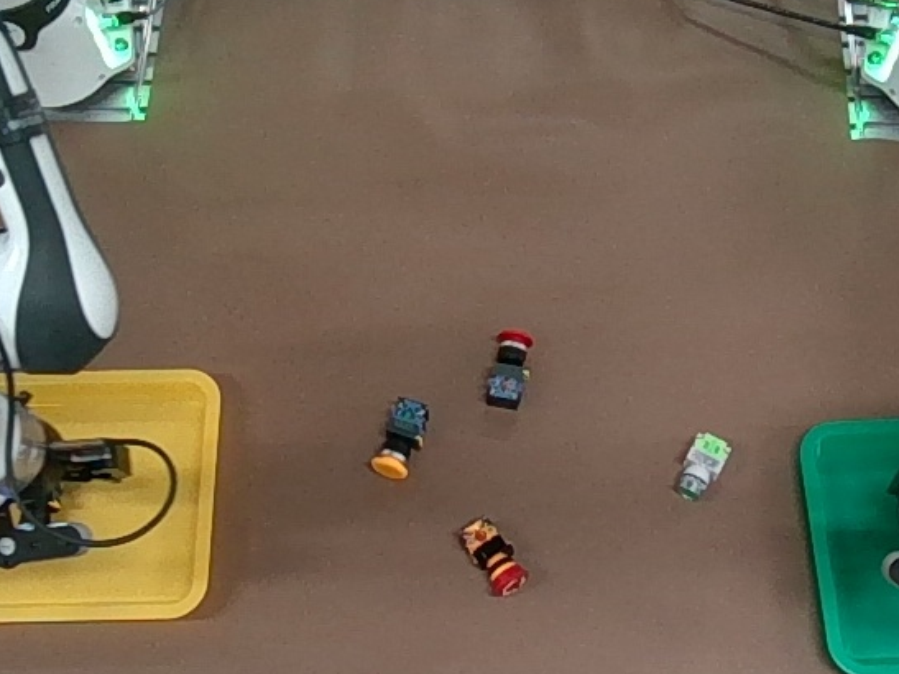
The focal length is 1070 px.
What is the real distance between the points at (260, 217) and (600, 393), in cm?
43.1
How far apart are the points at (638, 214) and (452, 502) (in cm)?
39.8
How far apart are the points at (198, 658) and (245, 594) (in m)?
0.077
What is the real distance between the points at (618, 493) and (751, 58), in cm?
57.3
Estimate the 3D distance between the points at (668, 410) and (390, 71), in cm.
52.4
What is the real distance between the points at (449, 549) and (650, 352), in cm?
30.7
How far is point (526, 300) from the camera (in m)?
1.180
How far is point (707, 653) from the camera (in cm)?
105.2
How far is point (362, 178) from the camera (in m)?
1.225
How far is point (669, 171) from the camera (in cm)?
123.0
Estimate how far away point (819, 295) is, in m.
1.181
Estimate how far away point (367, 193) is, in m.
1.219
